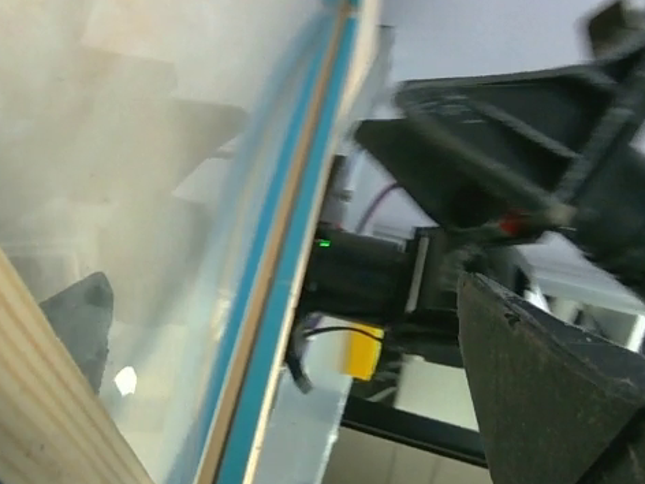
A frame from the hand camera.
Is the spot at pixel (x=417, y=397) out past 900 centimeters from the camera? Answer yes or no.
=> No.
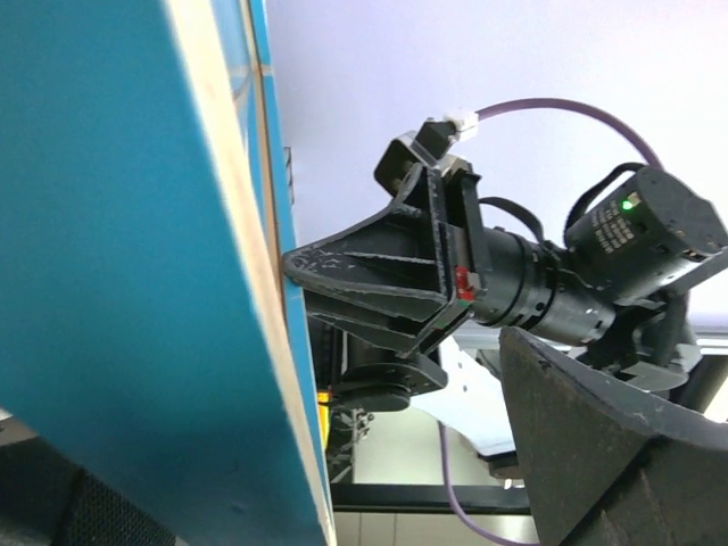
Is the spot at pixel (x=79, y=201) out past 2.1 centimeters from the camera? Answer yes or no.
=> Yes.
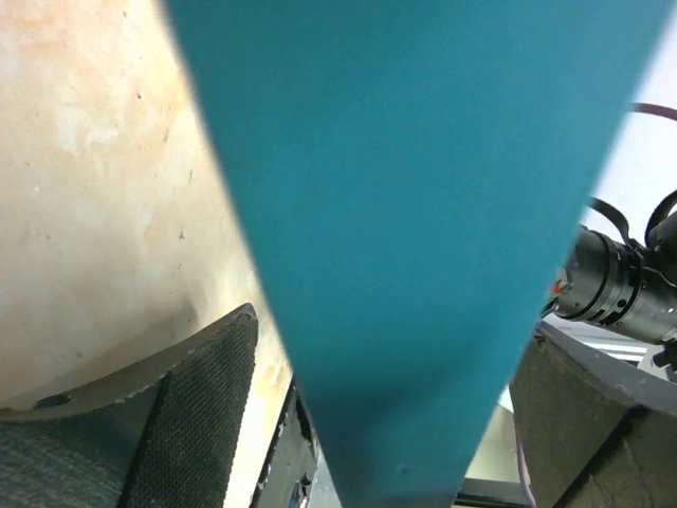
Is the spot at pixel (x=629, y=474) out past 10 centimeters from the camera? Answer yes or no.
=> No.
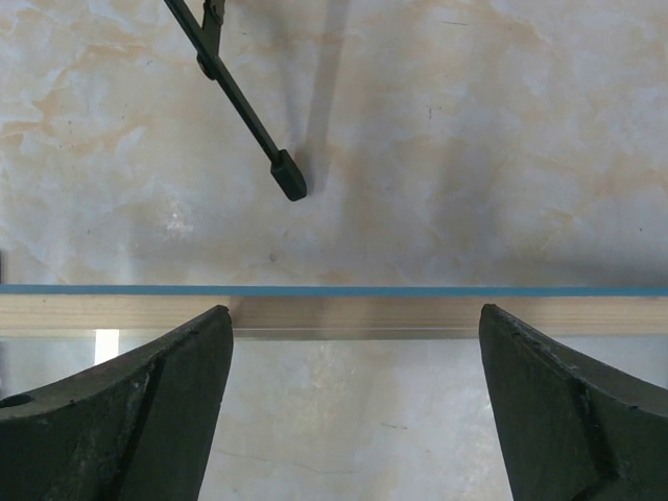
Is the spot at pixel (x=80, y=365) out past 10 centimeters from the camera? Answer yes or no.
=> Yes.
